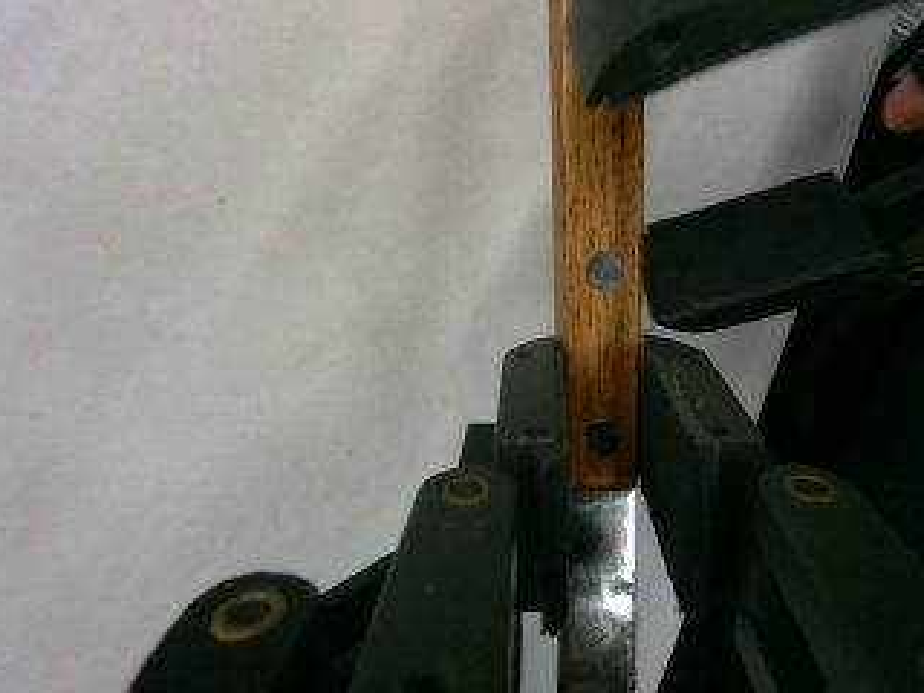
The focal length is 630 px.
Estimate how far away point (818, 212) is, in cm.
11.5
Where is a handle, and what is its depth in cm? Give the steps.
Location: (596, 218)
Opposite edges: (554, 246), (638, 244)
Size in the image = sqrt((638 - 554)^2 + (246 - 244)^2) = 84 px
Actual size ≈ 1.2 cm
Depth = focal length * actual size / size in the image = 630 * 1.2 / 84 = 9.0 cm
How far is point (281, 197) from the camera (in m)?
0.150
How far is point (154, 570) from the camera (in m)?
0.130
